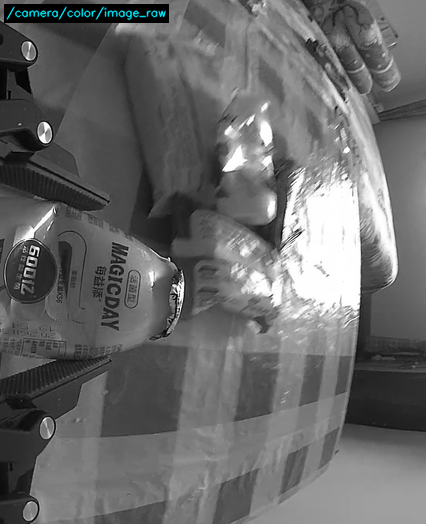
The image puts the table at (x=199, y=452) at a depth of 7 inches.
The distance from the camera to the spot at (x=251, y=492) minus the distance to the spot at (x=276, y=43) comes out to -5 inches.
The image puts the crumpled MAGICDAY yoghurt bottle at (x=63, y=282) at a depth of 4 inches.
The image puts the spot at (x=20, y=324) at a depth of 3 inches.
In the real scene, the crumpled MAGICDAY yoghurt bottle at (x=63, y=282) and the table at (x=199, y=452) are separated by 6 inches, point to point.
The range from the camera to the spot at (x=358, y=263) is 18 inches.
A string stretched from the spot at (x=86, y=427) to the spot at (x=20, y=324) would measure 3 inches.
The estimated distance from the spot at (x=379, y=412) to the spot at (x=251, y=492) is 57 inches.
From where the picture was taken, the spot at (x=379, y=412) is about 49 inches away.
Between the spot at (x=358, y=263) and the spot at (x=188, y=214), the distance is 15 inches.
